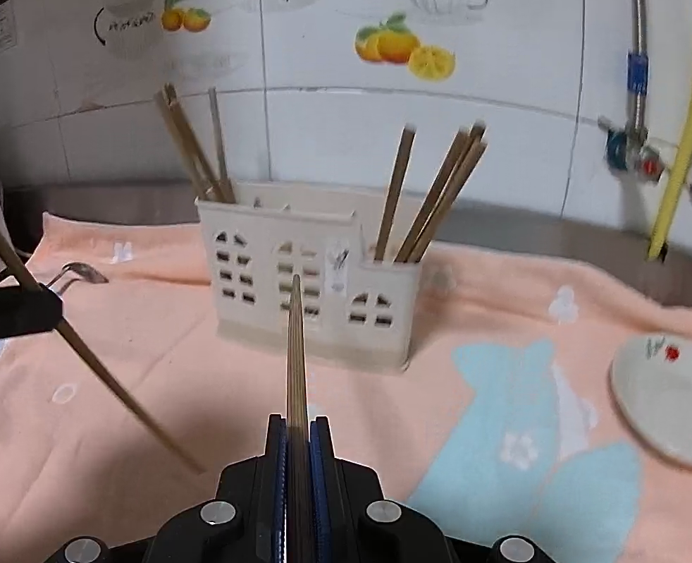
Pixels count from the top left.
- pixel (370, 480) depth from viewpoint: 9 cm
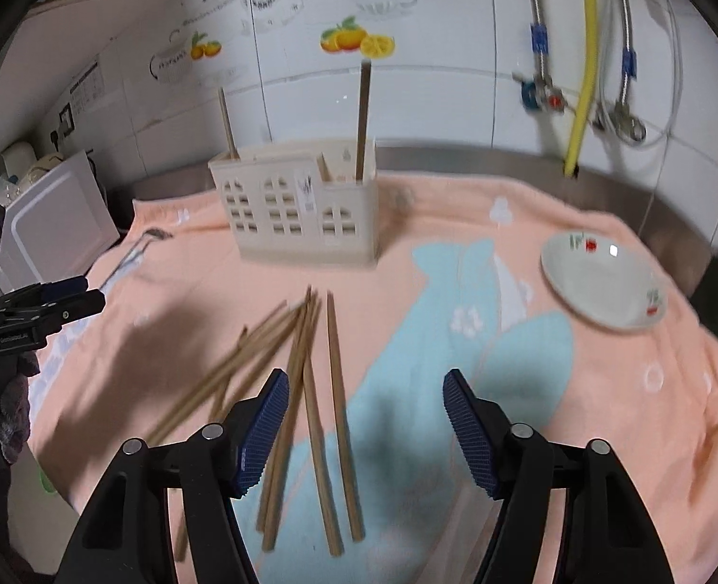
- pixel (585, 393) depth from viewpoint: 19 cm
